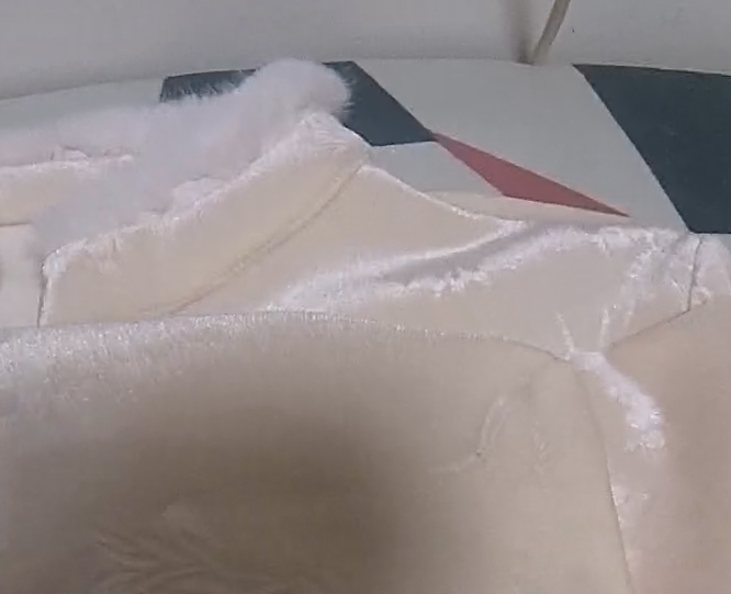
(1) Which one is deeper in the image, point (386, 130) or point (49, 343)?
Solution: Point (386, 130).
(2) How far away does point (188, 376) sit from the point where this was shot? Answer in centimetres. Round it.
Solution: 15 cm.
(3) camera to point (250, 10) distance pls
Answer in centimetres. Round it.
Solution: 34 cm.
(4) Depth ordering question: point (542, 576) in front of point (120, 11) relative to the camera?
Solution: Yep.
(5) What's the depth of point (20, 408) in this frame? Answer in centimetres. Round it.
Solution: 16 cm.
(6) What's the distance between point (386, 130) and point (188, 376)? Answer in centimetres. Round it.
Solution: 18 cm.
